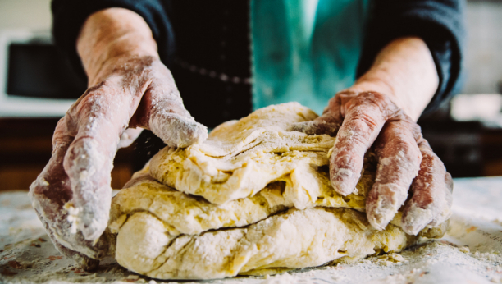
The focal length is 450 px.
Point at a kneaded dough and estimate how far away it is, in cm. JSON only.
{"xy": [247, 206], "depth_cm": 35.3}
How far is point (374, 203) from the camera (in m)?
0.35
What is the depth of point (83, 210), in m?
0.32
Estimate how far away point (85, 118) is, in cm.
33.6
